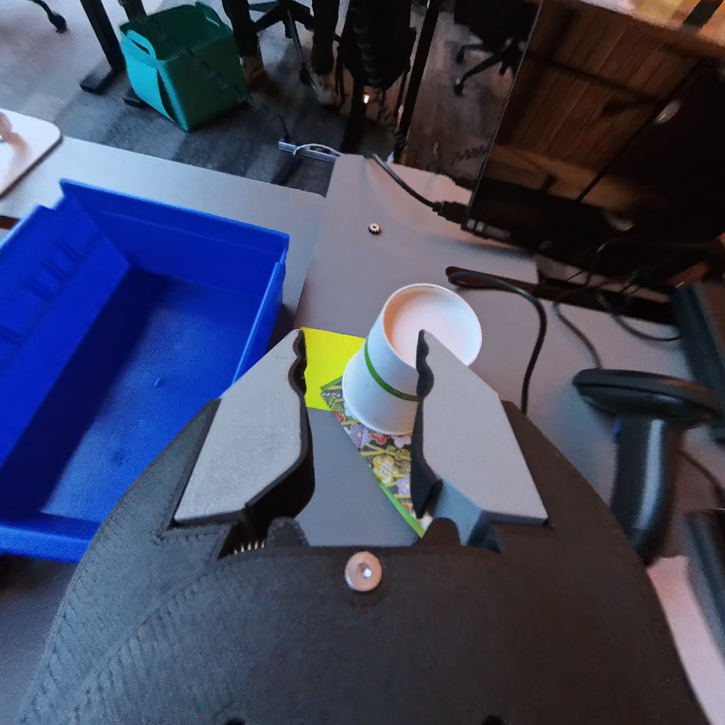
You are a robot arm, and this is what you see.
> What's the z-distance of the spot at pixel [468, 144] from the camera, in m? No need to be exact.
around 1.76 m
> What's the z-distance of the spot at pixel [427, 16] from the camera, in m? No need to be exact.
around 1.25 m
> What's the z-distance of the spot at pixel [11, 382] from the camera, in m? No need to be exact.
around 0.26 m
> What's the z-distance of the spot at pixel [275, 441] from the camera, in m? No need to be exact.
around 0.08 m
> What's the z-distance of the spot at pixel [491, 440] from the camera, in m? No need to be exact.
around 0.08 m
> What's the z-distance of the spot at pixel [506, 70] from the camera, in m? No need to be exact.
around 2.20 m
